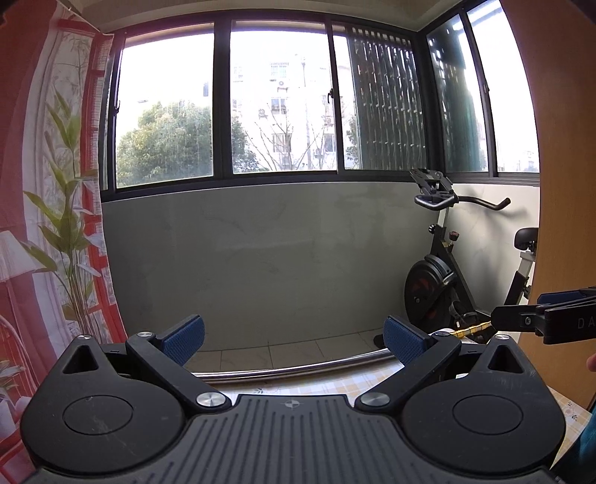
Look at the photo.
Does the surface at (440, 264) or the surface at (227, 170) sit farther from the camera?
The surface at (227, 170).
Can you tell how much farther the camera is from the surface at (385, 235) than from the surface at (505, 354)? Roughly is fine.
5 feet.
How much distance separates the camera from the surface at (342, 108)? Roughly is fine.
6 feet.
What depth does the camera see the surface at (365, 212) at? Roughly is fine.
5 feet.
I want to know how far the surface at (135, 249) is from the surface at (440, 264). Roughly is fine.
6 feet.
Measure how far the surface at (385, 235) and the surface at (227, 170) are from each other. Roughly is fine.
3 feet.
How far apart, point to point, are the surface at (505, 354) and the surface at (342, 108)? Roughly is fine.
6 feet.
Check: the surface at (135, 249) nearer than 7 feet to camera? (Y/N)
Y.
